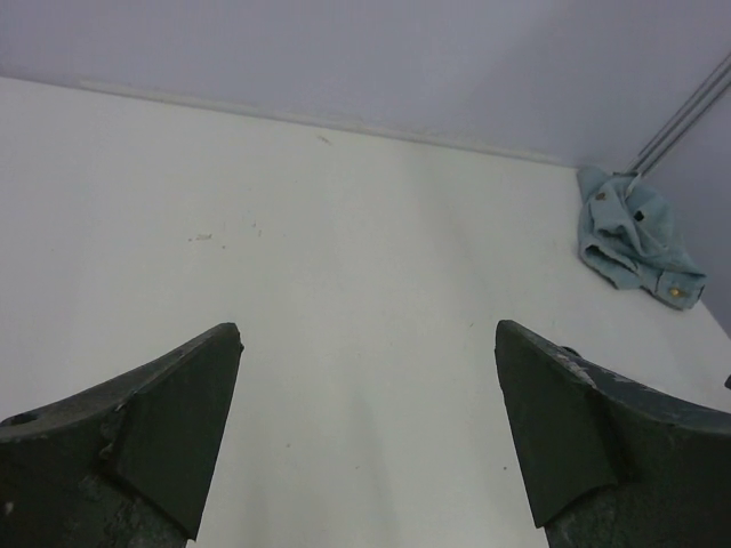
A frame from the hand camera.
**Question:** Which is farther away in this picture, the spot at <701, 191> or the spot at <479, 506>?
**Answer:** spot at <701, 191>

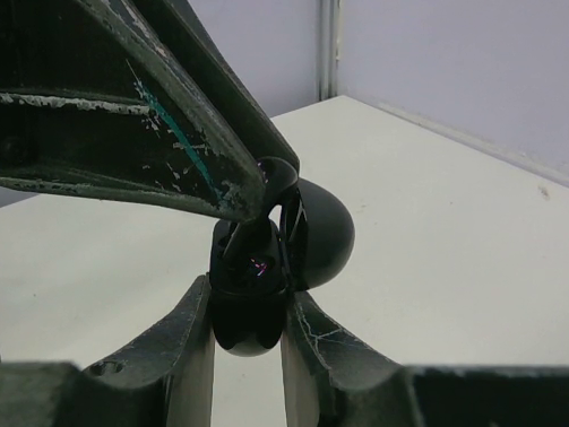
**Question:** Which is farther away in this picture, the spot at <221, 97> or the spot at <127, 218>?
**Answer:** spot at <127, 218>

